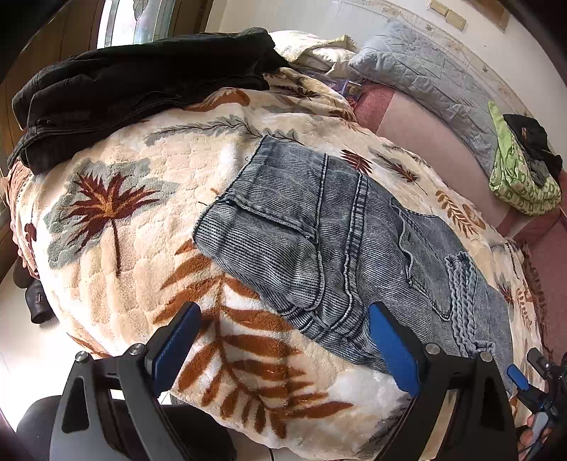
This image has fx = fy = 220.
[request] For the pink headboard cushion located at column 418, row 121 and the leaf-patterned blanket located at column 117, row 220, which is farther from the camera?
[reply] The pink headboard cushion is further.
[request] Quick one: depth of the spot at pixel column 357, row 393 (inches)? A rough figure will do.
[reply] 5 in.
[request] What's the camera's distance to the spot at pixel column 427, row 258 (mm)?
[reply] I'd say 183 mm.
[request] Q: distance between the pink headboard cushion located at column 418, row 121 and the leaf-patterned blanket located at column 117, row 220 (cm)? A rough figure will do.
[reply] 76 cm
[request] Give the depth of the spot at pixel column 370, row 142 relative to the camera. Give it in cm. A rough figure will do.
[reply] It's about 45 cm away.
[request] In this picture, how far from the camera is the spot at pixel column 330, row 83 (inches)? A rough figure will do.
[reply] Depth: 21 in.
